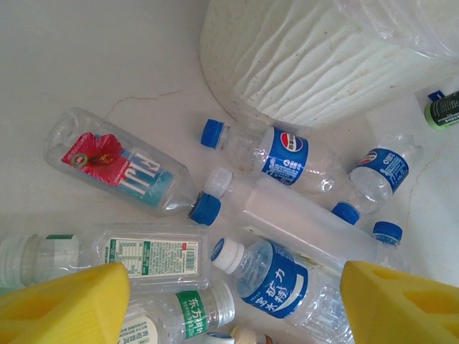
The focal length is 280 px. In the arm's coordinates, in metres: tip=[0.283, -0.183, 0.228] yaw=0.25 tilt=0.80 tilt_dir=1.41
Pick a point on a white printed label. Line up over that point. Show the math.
White printed label: at (147, 258)
Where the gripper would land: (165, 261)
Gap right in the image ≈ -0.015 m
Gap up in the image ≈ 0.002 m
Image right, in the arm's axes = (cos(yaw), sin(yaw)) = (cos(0.25), sin(0.25)) = (0.969, 0.247)
Image up, in the arm's axes = (-sin(yaw), cos(yaw)) = (-0.247, 0.969)
Move = gap right × image right + gap up × image up = -0.015 × (0.969, 0.247) + 0.002 × (-0.247, 0.969) = (-0.015, -0.002) m
New position = tip + move = (0.283, -0.183) + (-0.015, -0.002) = (0.268, -0.185) m
Distance to move = √((-0.015)² + (-0.002)²) = 0.015 m
Lined up already (within 0.02 m)? 0.015 < 0.02, so yes
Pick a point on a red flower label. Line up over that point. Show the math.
Red flower label: at (96, 155)
Where the gripper would land: (165, 261)
Gap right in the image ≈ -0.062 m
Gap up in the image ≈ 0.086 m
Image right, in the arm's axes = (cos(yaw), sin(yaw)) = (cos(0.25), sin(0.25)) = (0.969, 0.247)
Image up, in the arm's axes = (-sin(yaw), cos(yaw)) = (-0.247, 0.969)
Move = gap right × image right + gap up × image up = -0.062 × (0.969, 0.247) + 0.086 × (-0.247, 0.969) = (-0.081, 0.068) m
New position = tip + move = (0.283, -0.183) + (-0.081, 0.068) = (0.202, -0.115) m
Distance to move = √((-0.081)² + 0.068²) = 0.106 m
Lined up already (within 0.02 m)? 0.106 ≥ 0.02, so no
